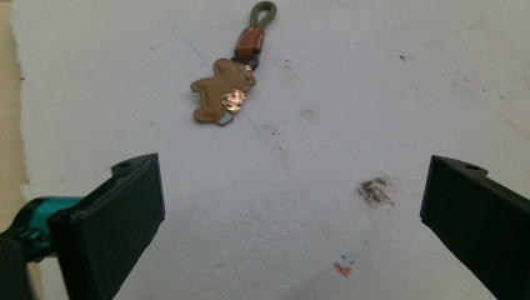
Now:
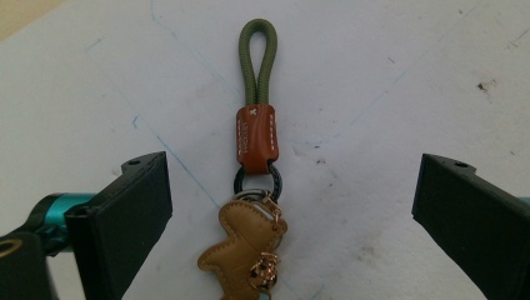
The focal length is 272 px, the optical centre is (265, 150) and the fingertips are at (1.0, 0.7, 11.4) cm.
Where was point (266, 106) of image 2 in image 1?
[260, 29]
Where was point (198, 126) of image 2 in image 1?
[213, 39]
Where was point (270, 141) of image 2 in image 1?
[257, 43]
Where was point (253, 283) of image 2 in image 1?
[223, 103]
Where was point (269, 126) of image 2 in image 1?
[259, 37]
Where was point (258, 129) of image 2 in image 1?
[252, 37]
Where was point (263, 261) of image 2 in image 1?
[234, 93]
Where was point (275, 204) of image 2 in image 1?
[252, 70]
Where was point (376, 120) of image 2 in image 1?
[330, 57]
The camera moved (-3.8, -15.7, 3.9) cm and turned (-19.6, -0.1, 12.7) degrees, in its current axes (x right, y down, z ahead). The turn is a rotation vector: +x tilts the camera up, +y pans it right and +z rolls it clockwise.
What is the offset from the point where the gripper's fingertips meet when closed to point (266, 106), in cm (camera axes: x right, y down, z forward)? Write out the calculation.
In image 1: (260, 29)
Lens distortion: small
Without the rotation = (260, 29) rotated by (19.6, 0.1, -12.7) degrees = (214, -102)
Disparity in y = -102 − 106 = -208 px
Pixels from centre = -102 − 150 = -252 px
Depth = (focal length × move down − pixels from centre × move ahead) ÷ disparity = (272 × (-15.7) − (-252) × 3.9) ÷ (-208) = (-4270.4 − (-982.8)) ÷ (-208) = -3287.6 ÷ (-208) = 15.8 cm
Right of the camera = (x − centre x) × depth ÷ focal length = (266 − 265) × 15.8 ÷ 272 = 0.1 cm
Down from the camera = (y − centre y) × depth ÷ focal length = (106 − 150) × 15.8 ÷ 272 = -2.6 cm
From the fingertips = (right, down, depth) − fingertips = (0.1, -2.6, 15.8) − (1.0, 0.7, 11.4) = (-0.9, -3.3, 4.4) cm
Between the fingers? no
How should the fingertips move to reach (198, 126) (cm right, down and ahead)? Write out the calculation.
In image 1: (213, 39)
Lens distortion: small
Without the rotation = (213, 39) rotated by (19.6, 0.1, -12.7) degrees = (161, -73)
Disparity in y = -73 − 126 = -199 px
Pixels from centre = -73 − 150 = -223 px
Depth = (focal length × move down − pixels from centre × move ahead) ÷ disparity = (272 × (-15.7) − (-223) × 3.9) ÷ (-199) = (-4270.4 − (-869.7)) ÷ (-199) = -3400.7 ÷ (-199) = 17.1 cm
Right of the camera = (x − centre x) × depth ÷ focal length = (198 − 265) × 17.1 ÷ 272 = -4.2 cm
Down from the camera = (y − centre y) × depth ÷ focal length = (126 − 150) × 17.1 ÷ 272 = -1.5 cm
From the fingertips = (right, down, depth) − fingertips = (-4.2, -1.5, 17.1) − (1.0, 0.7, 11.4) = (-5.2, -2.2, 5.7) cm
Between the fingers? no
